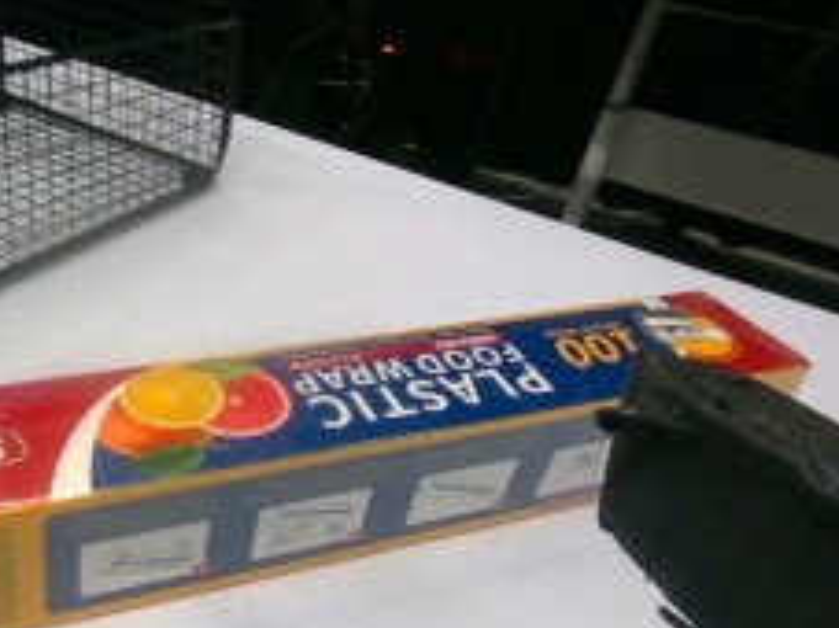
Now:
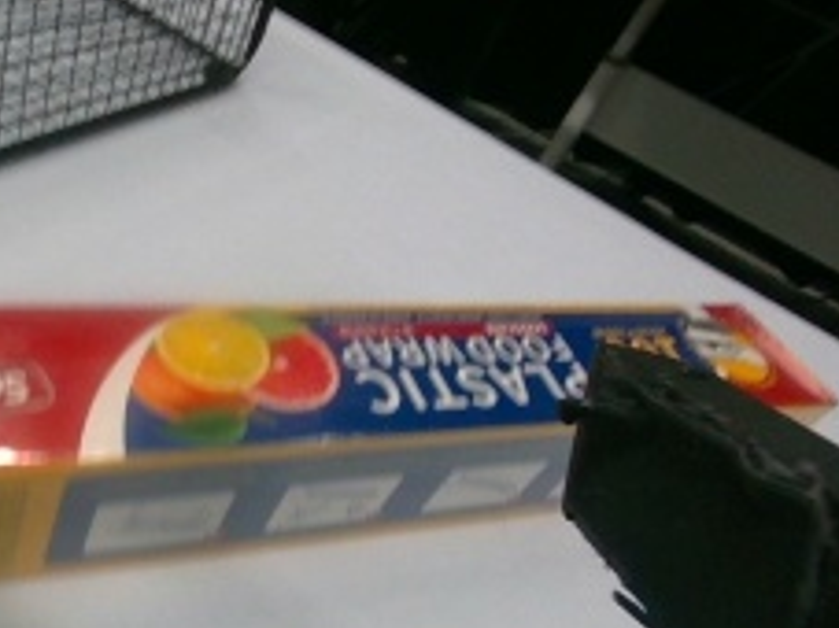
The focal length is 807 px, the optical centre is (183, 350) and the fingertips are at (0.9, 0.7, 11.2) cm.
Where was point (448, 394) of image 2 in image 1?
[399, 404]
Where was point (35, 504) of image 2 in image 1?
[22, 551]
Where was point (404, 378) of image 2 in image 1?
[355, 396]
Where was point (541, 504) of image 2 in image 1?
[534, 506]
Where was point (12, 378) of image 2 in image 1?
out of view
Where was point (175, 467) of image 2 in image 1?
[140, 497]
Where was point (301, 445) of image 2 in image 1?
[257, 464]
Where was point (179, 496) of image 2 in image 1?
[155, 530]
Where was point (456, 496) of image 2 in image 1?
[436, 504]
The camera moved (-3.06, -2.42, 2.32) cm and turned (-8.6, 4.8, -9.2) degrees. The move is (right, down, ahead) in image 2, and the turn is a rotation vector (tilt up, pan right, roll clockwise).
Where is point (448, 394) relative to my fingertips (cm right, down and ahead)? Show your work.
Same point in image 1: (399, 404)
Lens distortion: small
Without the rotation = (399, 404) rotated by (8.6, -4.8, 9.2) degrees = (326, 311)
Disparity in x = 326 - 448 = -122 px
Pixels from centre = 326 - 183 = 143 px
Depth = (focal length * move right - pixels from centre * move ahead) / disparity = (807 * (-3.06) - 143 * 2.32) / (-122) = (-2469.42 - 331.76) / (-122) = -2801.18 / (-122) = 23.0 cm
Right of the camera = (x - centre x) * depth / focal length = (448 - 183) * 23.0 / 807 = 7.6 cm
Down from the camera = (y - centre y) * depth / focal length = (394 - 350) * 23.0 / 807 = 1.3 cm
From the fingertips = (right, down, depth) - fingertips = (7.6, 1.3, 23.0) - (0.9, 0.7, 11.2) = (6.7, 0.6, 11.8) cm
Would the fingertips close on that exact spot? no
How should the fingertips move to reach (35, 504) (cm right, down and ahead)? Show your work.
Same point in image 1: (22, 551)
Lens distortion: small
Without the rotation = (22, 551) rotated by (8.6, -4.8, 9.2) degrees = (-65, 396)
Disparity in y = 396 - 504 = -108 px
Pixels from centre = 396 - 350 = 46 px
Depth = (focal length * move down - pixels from centre * move ahead) / disparity = (807 * (-2.42) - 46 * 2.32) / (-108) = (-1952.94 - 106.72) / (-108) = -2059.66 / (-108) = 19.1 cm
Right of the camera = (x - centre x) * depth / focal length = (35 - 183) * 19.1 / 807 = -3.5 cm
Down from the camera = (y - centre y) * depth / focal length = (504 - 350) * 19.1 / 807 = 3.6 cm
From the fingertips = (right, down, depth) - fingertips = (-3.5, 3.6, 19.1) - (0.9, 0.7, 11.2) = (-4.4, 2.9, 7.9) cm
Would the fingertips close on that exact spot? no
